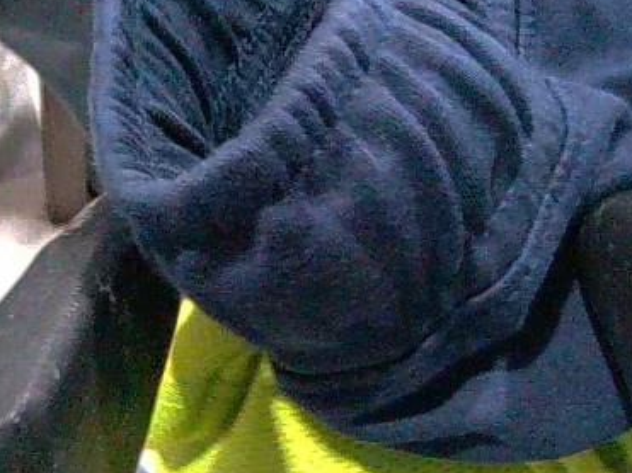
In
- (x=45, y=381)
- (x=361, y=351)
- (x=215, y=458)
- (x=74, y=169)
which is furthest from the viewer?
(x=74, y=169)

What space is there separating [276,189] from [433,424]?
0.140 feet

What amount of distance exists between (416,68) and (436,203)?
0.65 inches

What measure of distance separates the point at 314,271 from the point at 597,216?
0.137 feet

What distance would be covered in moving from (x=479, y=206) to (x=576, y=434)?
1.37 inches

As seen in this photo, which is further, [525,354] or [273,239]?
[525,354]

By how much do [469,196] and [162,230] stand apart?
38 millimetres

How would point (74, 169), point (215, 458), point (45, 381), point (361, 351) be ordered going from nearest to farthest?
point (45, 381)
point (361, 351)
point (215, 458)
point (74, 169)

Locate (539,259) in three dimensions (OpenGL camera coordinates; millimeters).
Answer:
(29, -3, -88)

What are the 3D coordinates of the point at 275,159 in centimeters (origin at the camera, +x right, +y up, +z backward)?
(-0.4, 0.8, -6.8)

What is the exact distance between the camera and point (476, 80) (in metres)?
0.084

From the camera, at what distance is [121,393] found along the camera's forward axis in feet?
0.239

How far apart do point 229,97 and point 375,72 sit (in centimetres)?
2.1

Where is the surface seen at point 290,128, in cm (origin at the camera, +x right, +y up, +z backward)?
(-0.2, 1.1, -6.9)

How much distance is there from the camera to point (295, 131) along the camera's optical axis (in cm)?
7.0

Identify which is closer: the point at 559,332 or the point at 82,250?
the point at 82,250

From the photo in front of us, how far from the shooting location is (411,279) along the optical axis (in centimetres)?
8.1

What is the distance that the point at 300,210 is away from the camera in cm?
7.0

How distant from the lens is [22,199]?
818 mm

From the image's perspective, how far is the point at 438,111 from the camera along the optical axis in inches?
3.16

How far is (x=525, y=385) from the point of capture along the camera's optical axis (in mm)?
94

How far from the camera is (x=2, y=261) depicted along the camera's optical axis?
0.774m

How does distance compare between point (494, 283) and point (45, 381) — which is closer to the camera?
point (45, 381)
